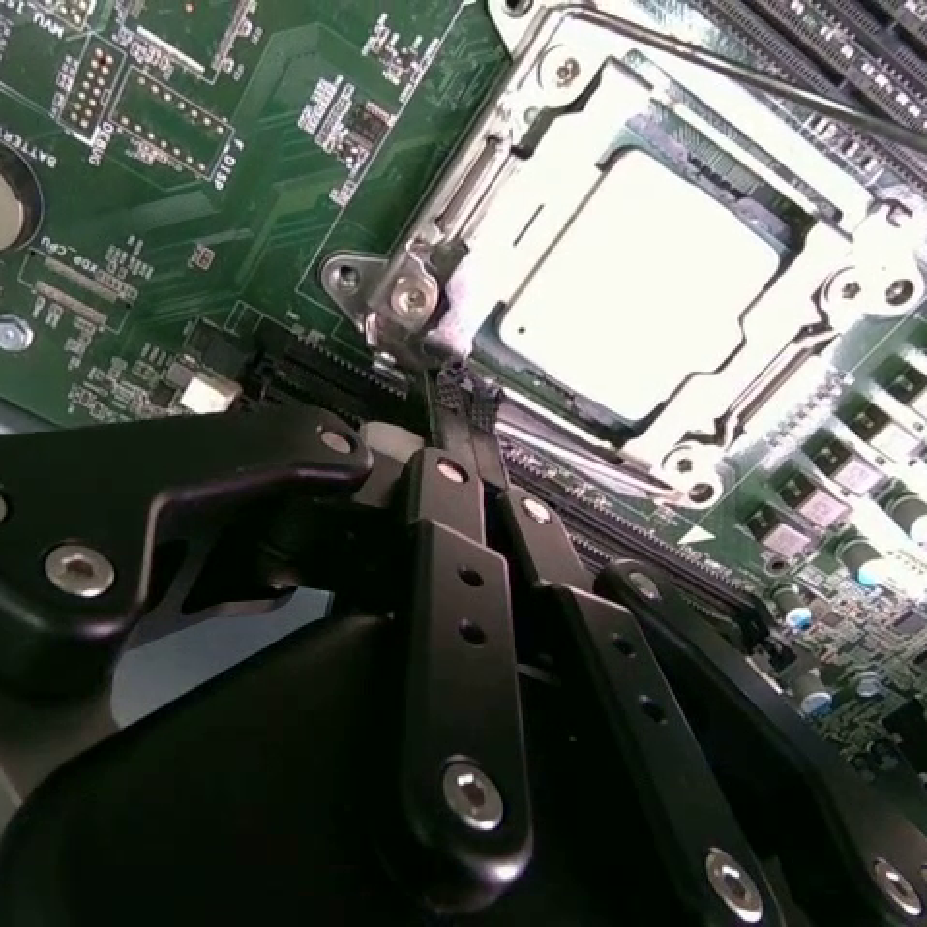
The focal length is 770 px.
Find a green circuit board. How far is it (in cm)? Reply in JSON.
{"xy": [258, 117], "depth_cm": 13.6}
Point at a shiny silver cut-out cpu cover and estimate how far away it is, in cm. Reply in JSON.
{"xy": [548, 146], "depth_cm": 13.1}
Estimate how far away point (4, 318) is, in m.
0.154
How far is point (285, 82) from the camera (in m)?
0.133
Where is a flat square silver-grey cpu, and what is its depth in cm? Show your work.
Location: (643, 248)
Edge pixels: (577, 389), (712, 200)
Size in the image = sqrt((712 - 577)^2 + (389 - 200)^2) = 232 px
Physical size: about 4.2 cm
Depth = focal length * physical size / size in the image = 770 * 4.2 / 232 = 13.9 cm
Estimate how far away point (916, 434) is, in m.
0.164
